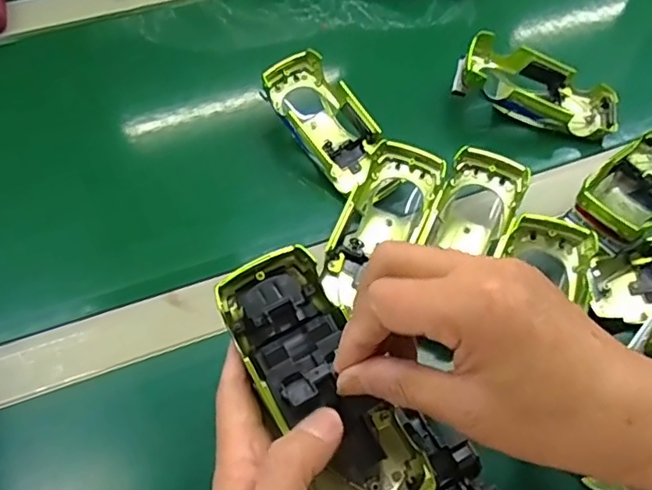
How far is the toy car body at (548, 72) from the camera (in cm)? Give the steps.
Edges: (459, 60), (618, 128)
Real span ≈ 14.2 cm
Apparent span = √((618 − 459)² + (128 − 60)²) = 173 px
Focal length ≈ 580 px
Depth = focal length × real span ÷ apparent span = 580 × 14.2 ÷ 173 = 47.6 cm
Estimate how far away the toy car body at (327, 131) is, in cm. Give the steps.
Edges: (273, 64), (364, 180)
Real span ≈ 11.6 cm
Apparent span = √((364 − 273)² + (180 − 64)²) = 147 px
Depth = focal length × real span ÷ apparent span = 580 × 11.6 ÷ 147 = 45.8 cm
